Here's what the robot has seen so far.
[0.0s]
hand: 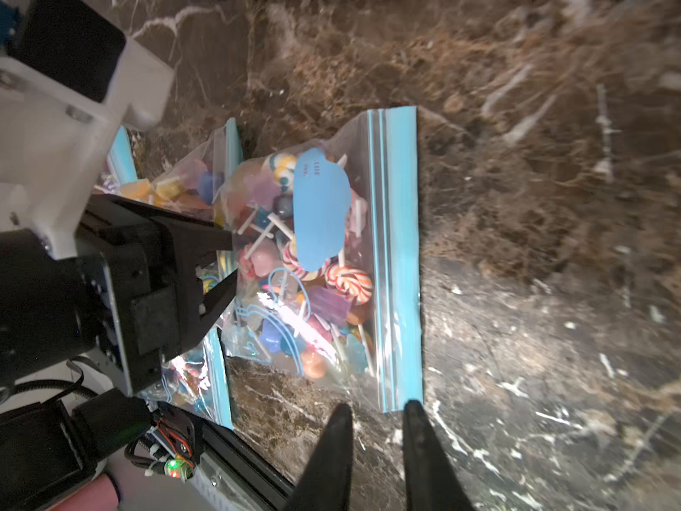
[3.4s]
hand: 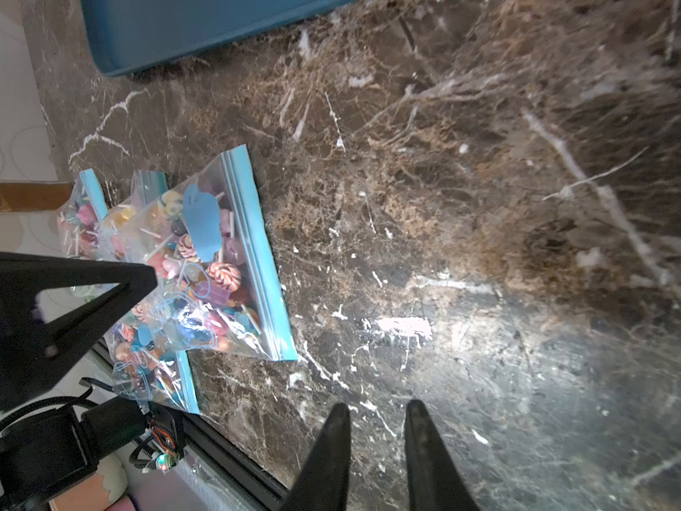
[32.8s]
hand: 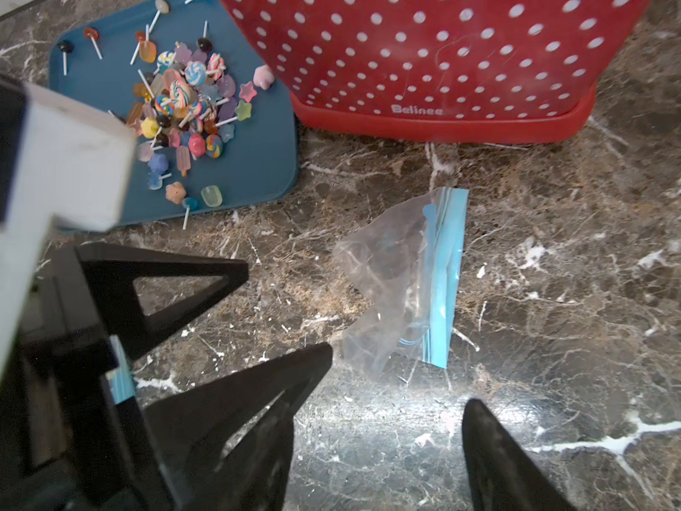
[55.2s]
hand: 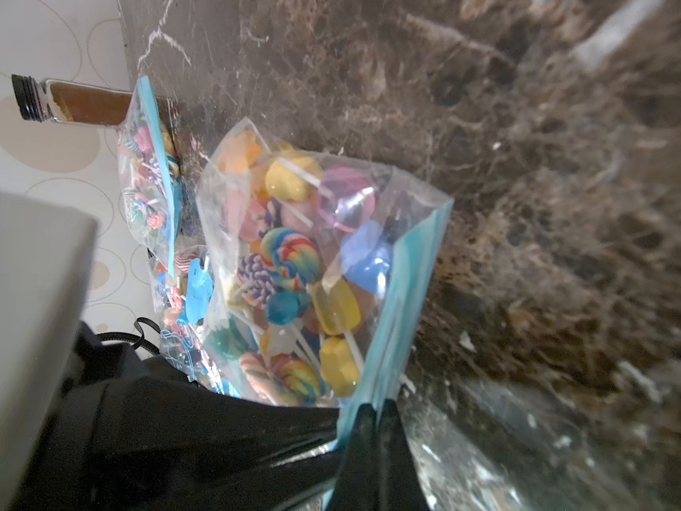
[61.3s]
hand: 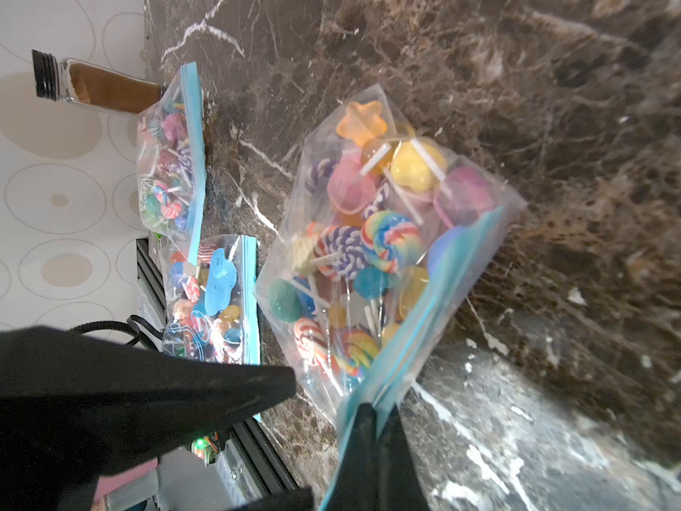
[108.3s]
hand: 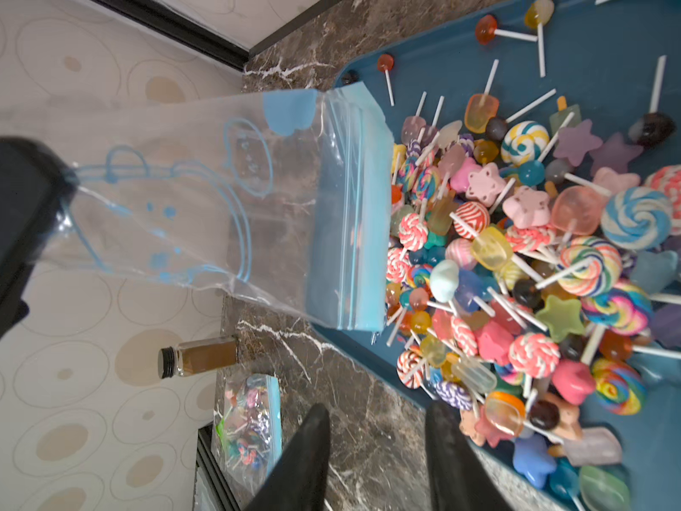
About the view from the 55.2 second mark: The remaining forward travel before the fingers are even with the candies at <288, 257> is 4 cm.
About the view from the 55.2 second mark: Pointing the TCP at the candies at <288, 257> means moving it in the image up.
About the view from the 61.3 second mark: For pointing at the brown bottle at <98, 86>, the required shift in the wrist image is up.
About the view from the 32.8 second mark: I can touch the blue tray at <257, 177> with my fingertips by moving 14 cm to the left, 1 cm up and 27 cm forward.
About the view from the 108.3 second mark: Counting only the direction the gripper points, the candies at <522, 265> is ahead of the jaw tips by 8 cm.
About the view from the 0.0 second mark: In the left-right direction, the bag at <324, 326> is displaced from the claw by 3 cm to the left.
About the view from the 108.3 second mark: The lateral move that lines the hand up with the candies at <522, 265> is 8 cm to the right.
